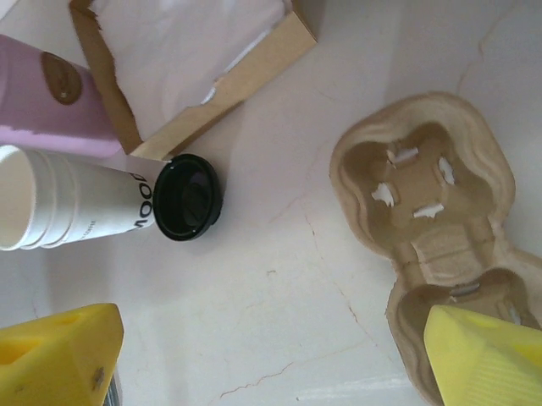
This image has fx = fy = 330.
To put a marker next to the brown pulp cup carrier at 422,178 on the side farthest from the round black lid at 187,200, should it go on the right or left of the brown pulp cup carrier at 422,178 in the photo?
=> right
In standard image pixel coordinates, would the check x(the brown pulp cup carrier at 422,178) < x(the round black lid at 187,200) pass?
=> no
